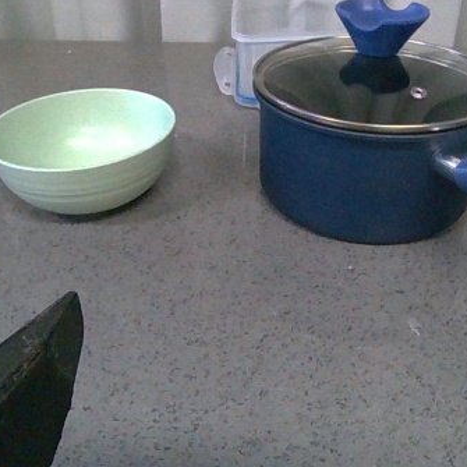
[request] How far ahead, along the approach direction, is the green bowl at (80, 151) from the gripper fingers?
A: 158cm
B: 72cm
C: 15cm
D: 33cm
[reply] D
[request] My fingers vs the green bowl at (80, 151): how far apart, left to right?
A: 15cm left
B: 15cm right
[reply] A
